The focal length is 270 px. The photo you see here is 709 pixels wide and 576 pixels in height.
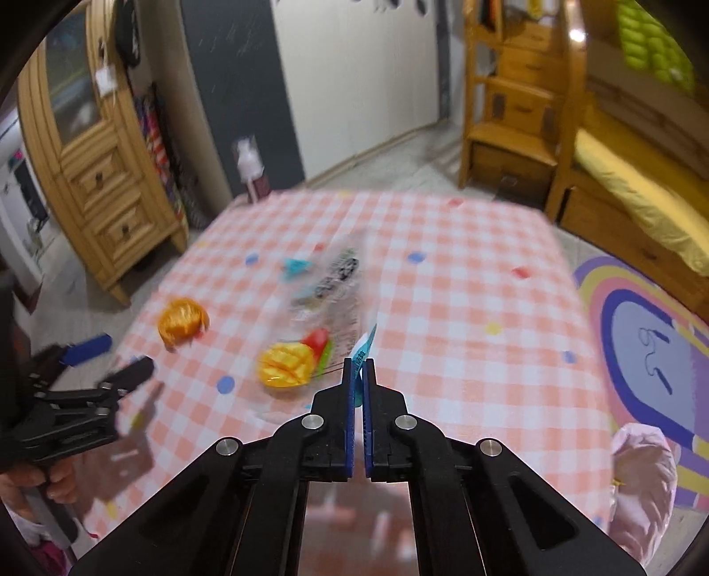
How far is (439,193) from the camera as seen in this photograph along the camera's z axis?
115.2cm

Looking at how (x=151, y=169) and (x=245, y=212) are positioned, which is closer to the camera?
(x=245, y=212)

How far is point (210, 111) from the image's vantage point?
2.219 feet

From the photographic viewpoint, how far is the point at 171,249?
1.105m

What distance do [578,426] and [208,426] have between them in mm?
250

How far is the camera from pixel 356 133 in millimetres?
1302

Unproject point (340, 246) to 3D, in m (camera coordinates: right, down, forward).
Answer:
(-0.018, -0.054, 0.262)

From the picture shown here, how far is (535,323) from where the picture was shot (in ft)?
0.591

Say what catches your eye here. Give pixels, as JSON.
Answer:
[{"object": "clear plastic snack wrapper", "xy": [310, 328]}, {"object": "pink plastic bag", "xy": [643, 488]}, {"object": "colourful rug", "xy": [643, 337]}]

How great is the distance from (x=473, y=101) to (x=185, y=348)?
1.256m

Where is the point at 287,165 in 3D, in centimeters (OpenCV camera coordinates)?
(-31.4, -59.9, 107.5)

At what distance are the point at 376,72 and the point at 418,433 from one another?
1.725 m

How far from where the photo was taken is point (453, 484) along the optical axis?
52 mm

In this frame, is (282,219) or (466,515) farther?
(282,219)

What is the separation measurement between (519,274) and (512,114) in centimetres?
134.3

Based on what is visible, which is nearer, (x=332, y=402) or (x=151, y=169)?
(x=332, y=402)

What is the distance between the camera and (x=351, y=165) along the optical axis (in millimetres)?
1411

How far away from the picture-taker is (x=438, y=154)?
58.74 inches
